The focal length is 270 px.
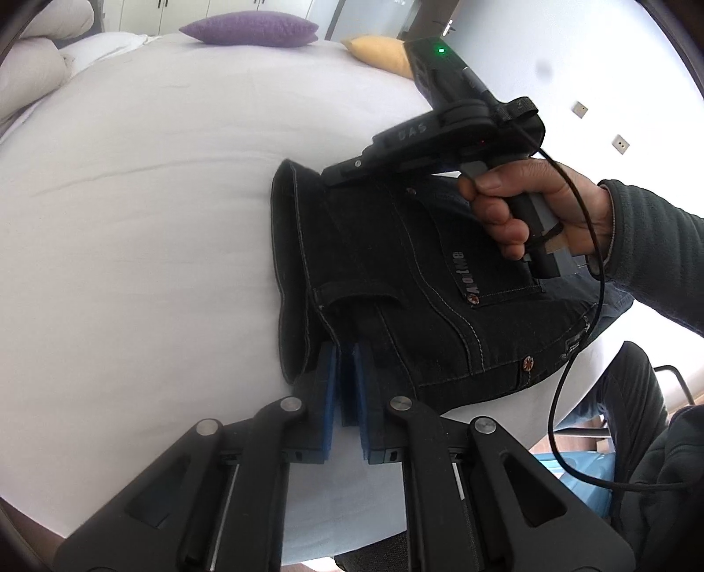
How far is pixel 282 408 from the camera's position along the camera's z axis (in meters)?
0.073

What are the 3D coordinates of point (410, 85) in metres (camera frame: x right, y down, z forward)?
(0.172, -0.531, 0.570)

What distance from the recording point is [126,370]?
94 mm

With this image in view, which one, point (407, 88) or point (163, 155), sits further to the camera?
point (407, 88)

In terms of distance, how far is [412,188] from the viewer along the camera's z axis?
0.648 ft

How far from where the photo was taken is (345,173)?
0.177m

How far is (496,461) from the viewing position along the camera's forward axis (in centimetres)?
5.0

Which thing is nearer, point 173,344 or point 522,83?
point 173,344

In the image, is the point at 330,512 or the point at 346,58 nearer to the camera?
the point at 330,512

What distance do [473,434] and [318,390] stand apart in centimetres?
5.2

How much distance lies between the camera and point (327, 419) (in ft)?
0.243

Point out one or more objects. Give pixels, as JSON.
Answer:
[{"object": "white bed", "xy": [132, 198]}]

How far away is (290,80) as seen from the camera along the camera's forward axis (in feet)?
1.033

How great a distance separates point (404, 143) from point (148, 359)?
0.185 m

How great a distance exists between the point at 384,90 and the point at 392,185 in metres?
0.382

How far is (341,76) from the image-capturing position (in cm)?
41.0

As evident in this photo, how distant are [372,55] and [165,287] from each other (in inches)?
36.84

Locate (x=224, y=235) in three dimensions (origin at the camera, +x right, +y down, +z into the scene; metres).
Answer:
(-0.072, -0.029, 0.148)
